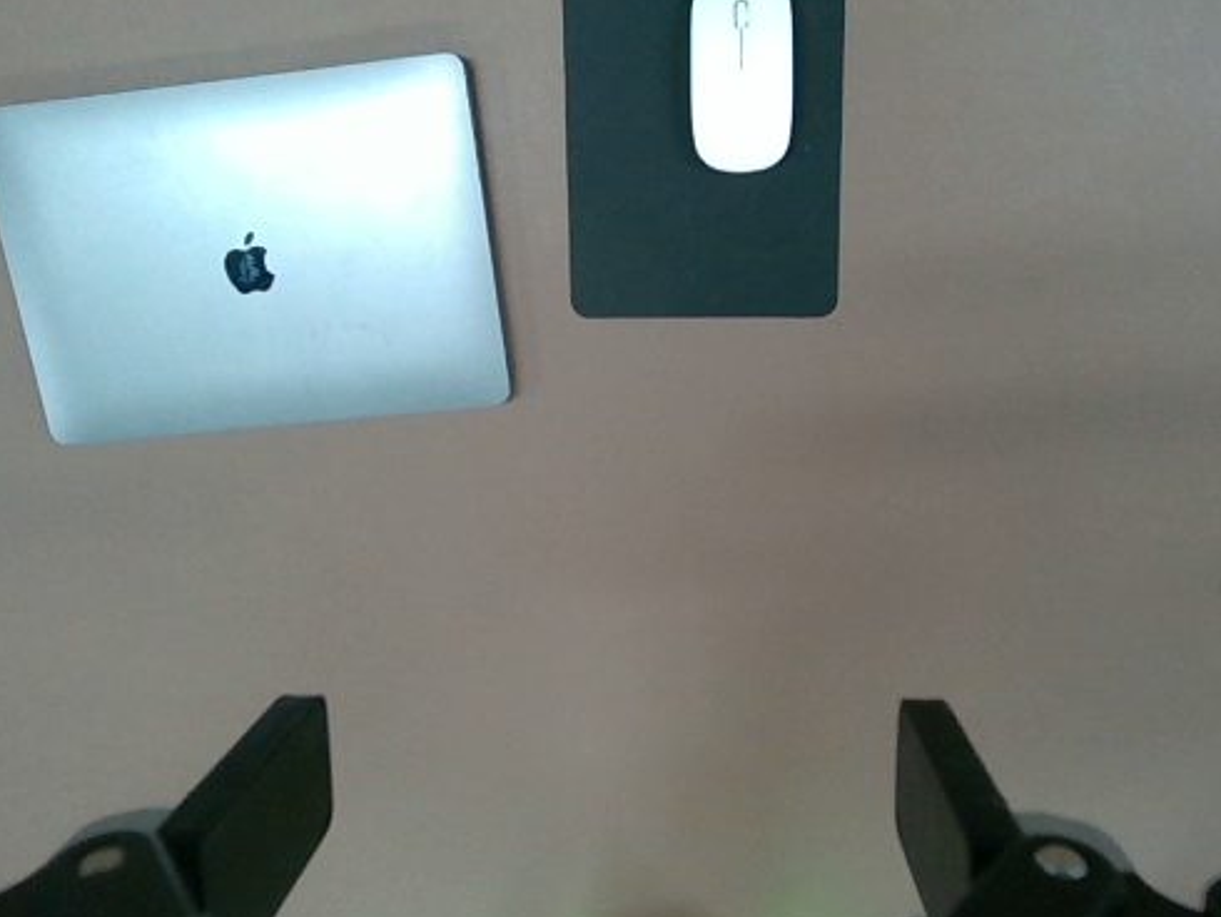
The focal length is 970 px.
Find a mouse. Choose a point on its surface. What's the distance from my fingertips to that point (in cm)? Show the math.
Where the fingertips would meet: pixel (612, 749), depth ~ 16.4 cm
Mouse: pixel (741, 48), depth ~ 54.8 cm
Ahead = object depth - fingertip depth = 54.8 - 16.4 = 38.4 cm
Right of the fingertips ~ 4.9 cm
Down from the fingertips ~ -25.3 cm
Total distance = sqrt(ahead**2 + right**2 + down**2) = sqrt(38.4**2 + 4.9**2 + (-25.3)**2) = 46.2 cm
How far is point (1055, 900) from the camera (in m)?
0.098
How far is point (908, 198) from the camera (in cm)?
58.3
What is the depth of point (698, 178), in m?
0.585
